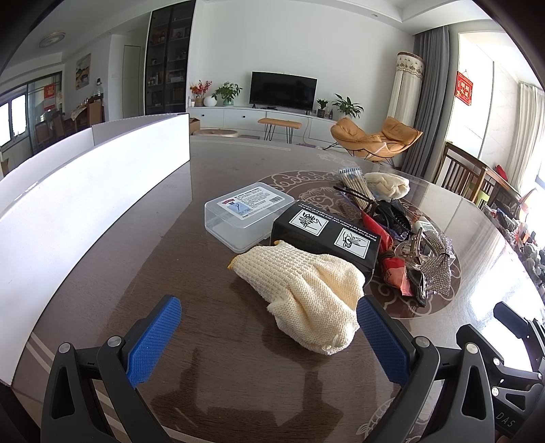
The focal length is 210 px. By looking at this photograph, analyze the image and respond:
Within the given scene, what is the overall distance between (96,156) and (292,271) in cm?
23.2

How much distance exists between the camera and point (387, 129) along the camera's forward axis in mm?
1887

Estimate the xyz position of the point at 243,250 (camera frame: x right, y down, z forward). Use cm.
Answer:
(-2.4, 1.4, 21.2)

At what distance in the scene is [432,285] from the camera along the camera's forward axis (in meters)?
0.15

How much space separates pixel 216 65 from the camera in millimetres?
2259

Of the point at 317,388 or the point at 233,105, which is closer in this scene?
the point at 317,388

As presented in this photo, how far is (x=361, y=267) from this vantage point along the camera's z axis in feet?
0.55

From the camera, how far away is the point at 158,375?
10.6cm

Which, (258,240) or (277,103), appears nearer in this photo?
(258,240)

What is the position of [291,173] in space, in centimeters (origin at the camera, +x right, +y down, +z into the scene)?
(4.7, -12.0, 38.8)

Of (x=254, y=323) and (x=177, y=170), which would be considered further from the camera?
(x=177, y=170)

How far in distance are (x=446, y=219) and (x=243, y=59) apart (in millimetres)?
3169

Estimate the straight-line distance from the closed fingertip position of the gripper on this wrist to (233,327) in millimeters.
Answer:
45

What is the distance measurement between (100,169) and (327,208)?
305mm

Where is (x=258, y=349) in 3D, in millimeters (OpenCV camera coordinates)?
(-6, 80, 135)

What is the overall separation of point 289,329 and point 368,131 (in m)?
3.26

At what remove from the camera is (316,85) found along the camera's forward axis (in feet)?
7.46

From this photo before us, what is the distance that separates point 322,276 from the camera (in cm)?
14.3

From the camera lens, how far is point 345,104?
2325mm

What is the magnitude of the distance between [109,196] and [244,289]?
19.9cm

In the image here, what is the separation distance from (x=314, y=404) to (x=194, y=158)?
457 mm

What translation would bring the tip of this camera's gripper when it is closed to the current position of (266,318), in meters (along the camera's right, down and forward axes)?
(0.000, 0.029, 0.025)

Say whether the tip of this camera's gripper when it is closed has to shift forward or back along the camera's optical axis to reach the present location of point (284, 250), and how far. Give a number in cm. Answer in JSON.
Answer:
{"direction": "forward", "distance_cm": 3.7}

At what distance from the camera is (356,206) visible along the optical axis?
0.30m

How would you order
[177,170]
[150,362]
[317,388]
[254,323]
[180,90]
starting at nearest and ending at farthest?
[150,362] → [317,388] → [254,323] → [177,170] → [180,90]

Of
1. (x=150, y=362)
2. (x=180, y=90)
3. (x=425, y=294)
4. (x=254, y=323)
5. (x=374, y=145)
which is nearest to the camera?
(x=150, y=362)

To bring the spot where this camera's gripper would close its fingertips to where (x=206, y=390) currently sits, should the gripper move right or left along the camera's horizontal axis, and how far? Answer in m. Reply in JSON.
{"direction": "left", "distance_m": 0.039}
